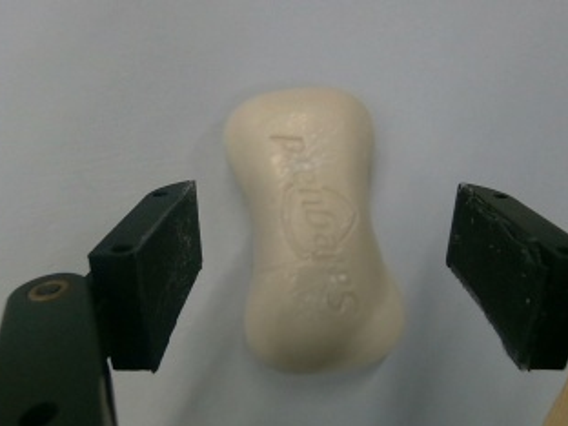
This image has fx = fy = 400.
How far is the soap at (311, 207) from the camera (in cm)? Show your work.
Physical size ~ 8.9 cm
Edge pixels: (298, 90), (330, 371)
Size in pixels = sqrt((330 - 298)**2 + (371 - 90)**2) = 283 px
Depth = focal length * physical size / size in pixels = 400 * 8.9 / 283 = 12.6 cm
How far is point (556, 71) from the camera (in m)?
0.16
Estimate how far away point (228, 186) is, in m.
0.15
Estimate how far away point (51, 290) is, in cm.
7.3
